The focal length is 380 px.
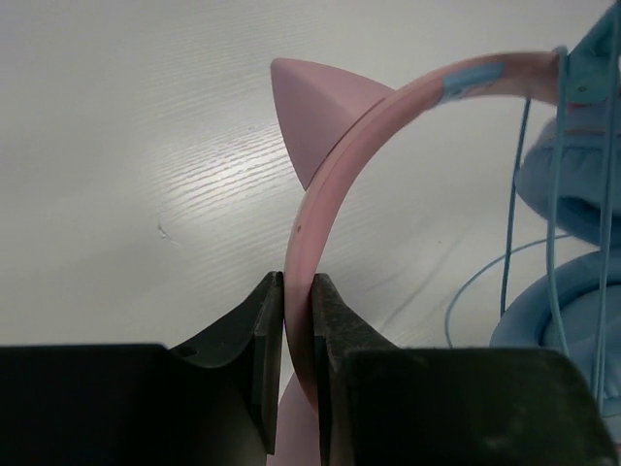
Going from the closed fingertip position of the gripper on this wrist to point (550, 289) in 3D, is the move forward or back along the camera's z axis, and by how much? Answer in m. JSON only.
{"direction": "forward", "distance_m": 0.021}

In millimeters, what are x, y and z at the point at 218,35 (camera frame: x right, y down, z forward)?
(-73, -156, 290)

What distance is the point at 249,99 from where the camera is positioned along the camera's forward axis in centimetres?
28.8

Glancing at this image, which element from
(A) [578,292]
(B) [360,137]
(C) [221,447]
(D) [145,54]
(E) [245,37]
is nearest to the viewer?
(C) [221,447]

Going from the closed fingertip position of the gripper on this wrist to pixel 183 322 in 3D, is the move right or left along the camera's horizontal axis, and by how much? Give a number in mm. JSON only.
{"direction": "left", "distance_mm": 78}

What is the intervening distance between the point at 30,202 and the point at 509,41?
44.0 centimetres

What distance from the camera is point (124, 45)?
0.268m

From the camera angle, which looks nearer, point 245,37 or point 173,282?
point 173,282

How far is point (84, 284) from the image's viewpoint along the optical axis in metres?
0.233

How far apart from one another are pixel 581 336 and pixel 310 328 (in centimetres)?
12.7

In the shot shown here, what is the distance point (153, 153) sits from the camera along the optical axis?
0.853 feet

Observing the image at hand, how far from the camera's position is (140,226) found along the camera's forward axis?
9.79 inches

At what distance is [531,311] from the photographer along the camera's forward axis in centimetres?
18.1

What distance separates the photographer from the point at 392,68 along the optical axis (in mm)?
332

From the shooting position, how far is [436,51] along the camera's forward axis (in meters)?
0.350

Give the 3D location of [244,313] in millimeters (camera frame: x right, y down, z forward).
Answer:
(-19, 20, 102)

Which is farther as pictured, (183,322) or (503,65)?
(183,322)

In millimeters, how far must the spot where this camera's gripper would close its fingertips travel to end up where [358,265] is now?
144

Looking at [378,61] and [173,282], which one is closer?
[173,282]

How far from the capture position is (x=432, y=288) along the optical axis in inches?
11.88

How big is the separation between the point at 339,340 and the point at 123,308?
20.0 cm

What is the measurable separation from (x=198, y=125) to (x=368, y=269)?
16.3 centimetres

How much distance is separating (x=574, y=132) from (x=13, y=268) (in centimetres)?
29.6

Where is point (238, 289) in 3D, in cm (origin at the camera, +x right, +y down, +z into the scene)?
(-5.1, 3.5, 25.9)

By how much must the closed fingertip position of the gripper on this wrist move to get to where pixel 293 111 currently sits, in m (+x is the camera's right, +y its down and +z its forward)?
(-0.002, -0.067, 0.001)

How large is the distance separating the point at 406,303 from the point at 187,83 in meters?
0.231

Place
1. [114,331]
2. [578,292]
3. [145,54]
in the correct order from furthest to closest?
[145,54] → [114,331] → [578,292]
